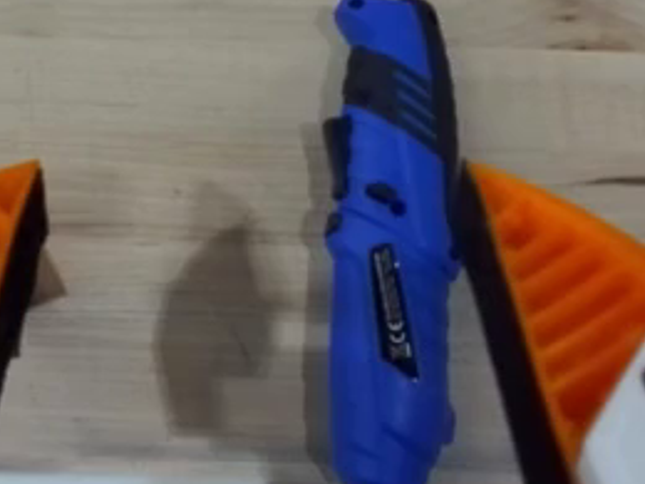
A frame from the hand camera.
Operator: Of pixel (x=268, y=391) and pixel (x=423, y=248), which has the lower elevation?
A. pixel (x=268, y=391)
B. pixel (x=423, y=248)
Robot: A
